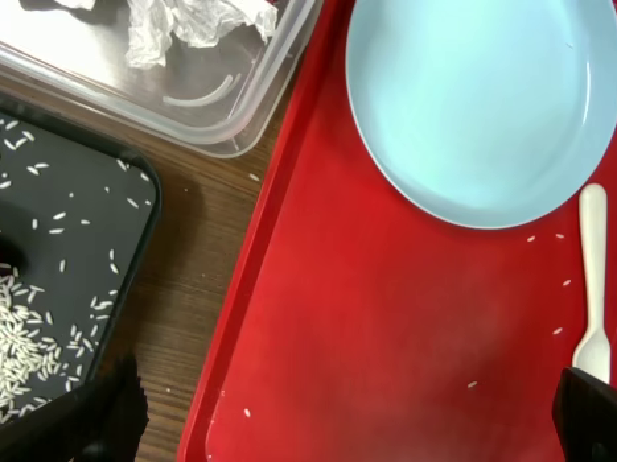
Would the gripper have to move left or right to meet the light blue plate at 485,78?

Right.

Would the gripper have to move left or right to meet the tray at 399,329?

Right.

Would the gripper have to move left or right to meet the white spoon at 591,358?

Right.

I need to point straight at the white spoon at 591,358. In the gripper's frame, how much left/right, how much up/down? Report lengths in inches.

Right: 7.0 in / down: 5.7 in.

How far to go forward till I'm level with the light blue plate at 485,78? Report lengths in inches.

8.7 in.

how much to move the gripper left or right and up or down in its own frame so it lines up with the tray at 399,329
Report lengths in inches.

Right: 1.3 in / down: 4.1 in.

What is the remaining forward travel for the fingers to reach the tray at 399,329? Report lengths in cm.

15.6 cm.

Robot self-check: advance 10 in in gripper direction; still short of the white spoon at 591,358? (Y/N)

N.

